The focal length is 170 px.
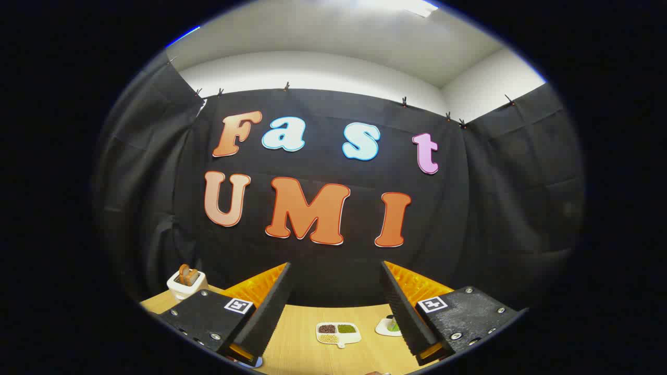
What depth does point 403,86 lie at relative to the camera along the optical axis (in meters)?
1.338

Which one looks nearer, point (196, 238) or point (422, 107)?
point (196, 238)

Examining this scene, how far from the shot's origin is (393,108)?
2.877 feet

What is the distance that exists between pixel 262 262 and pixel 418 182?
36.13 inches

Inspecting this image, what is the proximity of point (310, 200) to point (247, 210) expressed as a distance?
0.320 m

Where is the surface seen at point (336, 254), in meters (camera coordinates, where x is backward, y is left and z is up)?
(-0.752, 0.004, -0.322)

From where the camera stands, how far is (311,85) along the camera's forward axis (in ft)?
3.775

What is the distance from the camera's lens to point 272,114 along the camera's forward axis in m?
0.810

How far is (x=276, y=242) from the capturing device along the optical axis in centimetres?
73.8

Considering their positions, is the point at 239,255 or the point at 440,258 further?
the point at 440,258

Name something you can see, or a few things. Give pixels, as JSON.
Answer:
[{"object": "white divided dish", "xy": [338, 333]}, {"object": "small white saucer", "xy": [388, 327]}, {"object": "counter", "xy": [302, 348]}, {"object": "white toaster", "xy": [186, 284]}]

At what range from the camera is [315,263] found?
74.0 centimetres

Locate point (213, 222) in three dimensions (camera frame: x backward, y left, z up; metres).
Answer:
(-0.722, 0.656, -0.173)

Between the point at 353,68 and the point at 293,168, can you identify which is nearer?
the point at 293,168

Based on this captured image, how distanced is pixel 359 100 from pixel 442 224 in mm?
941

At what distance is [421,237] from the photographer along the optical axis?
785 millimetres

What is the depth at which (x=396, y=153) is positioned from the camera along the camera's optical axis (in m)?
0.828

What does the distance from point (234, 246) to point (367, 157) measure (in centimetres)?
84.7
